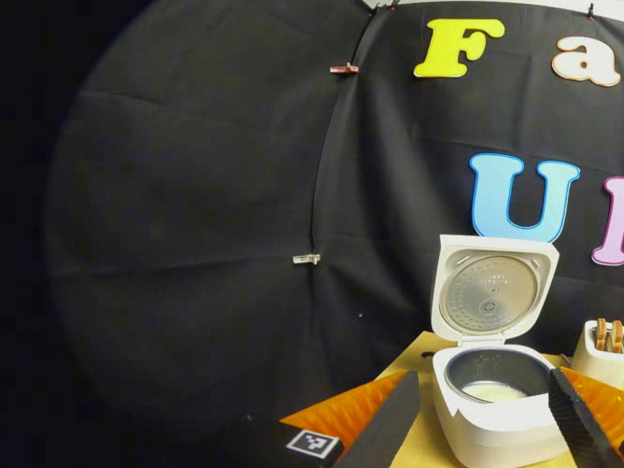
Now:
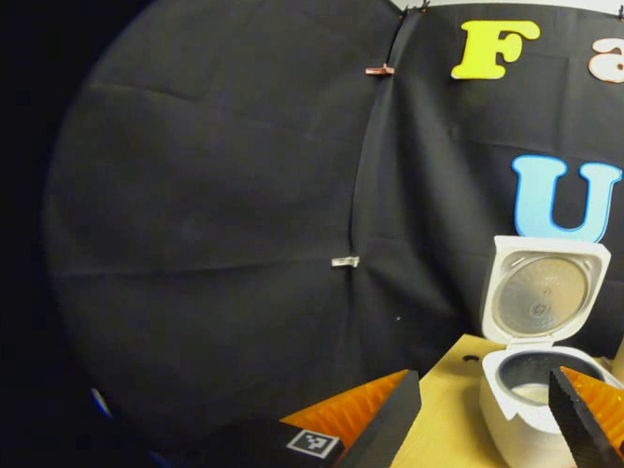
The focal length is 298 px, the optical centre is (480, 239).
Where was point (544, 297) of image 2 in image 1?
[493, 295]
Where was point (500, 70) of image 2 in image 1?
[461, 68]
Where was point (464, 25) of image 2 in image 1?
[430, 23]
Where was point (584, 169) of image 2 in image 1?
[542, 167]
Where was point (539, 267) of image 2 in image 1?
[485, 265]
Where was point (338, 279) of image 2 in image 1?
[300, 276]
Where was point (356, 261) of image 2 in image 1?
[317, 258]
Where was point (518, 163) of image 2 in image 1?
[476, 161]
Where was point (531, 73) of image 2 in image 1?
[493, 71]
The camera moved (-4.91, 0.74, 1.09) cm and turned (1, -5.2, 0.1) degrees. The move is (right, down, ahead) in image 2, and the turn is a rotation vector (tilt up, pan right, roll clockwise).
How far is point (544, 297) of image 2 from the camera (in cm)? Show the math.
Match in image 1: (493, 295)
Lens distortion: too large to triangulate
Estimated depth ≈ 57.5 cm
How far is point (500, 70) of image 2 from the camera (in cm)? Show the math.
Match in image 1: (461, 68)
Lens distortion: too large to triangulate
Estimated depth ≈ 85.6 cm
